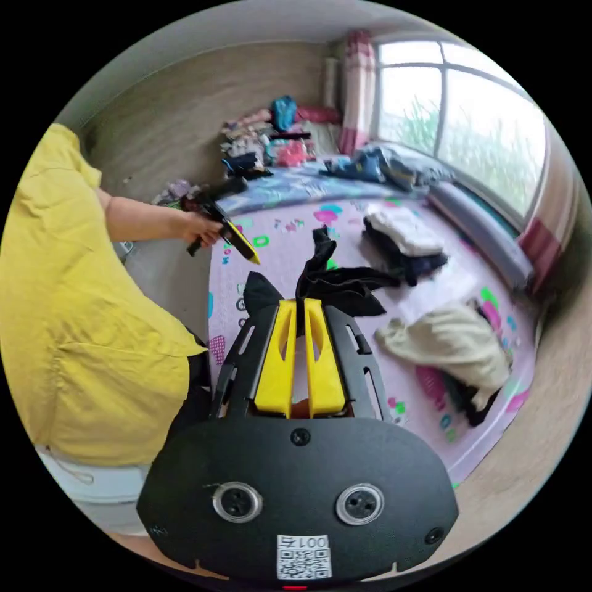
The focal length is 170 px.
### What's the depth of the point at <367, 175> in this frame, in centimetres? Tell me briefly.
Estimated at 111.5 cm.

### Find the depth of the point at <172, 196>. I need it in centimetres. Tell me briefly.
Somewhere near 234.1 cm.

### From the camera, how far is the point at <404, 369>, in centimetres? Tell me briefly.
Roughly 47.1 cm.

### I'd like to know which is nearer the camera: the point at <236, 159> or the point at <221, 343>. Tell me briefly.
Closer: the point at <221, 343>

